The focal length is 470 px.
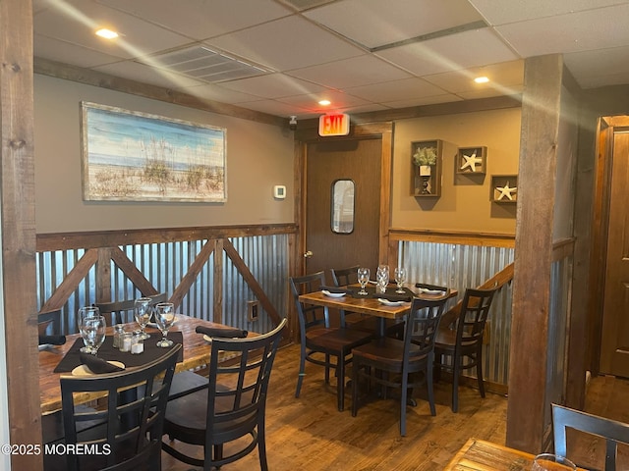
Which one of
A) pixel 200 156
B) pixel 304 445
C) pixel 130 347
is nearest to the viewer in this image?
pixel 130 347

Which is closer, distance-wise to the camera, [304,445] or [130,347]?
[130,347]

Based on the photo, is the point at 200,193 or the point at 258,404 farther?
the point at 200,193

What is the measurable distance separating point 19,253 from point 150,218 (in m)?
2.65

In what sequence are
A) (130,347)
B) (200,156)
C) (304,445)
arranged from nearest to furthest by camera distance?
(130,347) < (304,445) < (200,156)

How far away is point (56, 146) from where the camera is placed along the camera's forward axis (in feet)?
10.6

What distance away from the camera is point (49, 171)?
10.5ft

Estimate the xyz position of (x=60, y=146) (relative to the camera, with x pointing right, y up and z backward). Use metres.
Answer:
(-1.77, 0.62, -3.26)

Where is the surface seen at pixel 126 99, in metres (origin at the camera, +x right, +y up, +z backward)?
(-1.46, 1.06, -3.64)

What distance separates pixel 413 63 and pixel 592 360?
349cm

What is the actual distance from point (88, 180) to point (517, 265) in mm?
2964

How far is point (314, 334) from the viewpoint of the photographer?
4.08 m

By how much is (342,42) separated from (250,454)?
2.56 m

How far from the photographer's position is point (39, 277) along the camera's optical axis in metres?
3.14

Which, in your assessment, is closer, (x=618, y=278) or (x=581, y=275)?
(x=581, y=275)

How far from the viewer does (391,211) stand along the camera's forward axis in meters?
4.68

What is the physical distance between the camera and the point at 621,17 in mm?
2141

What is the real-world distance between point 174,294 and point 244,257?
2.98 feet

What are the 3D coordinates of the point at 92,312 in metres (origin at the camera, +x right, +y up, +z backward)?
(-1.12, -0.39, -2.36)

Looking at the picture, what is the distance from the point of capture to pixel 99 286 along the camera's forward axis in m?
3.50

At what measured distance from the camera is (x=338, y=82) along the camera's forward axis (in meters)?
3.54

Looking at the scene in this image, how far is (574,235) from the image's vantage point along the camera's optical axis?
343 cm

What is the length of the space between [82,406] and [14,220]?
1.79 metres
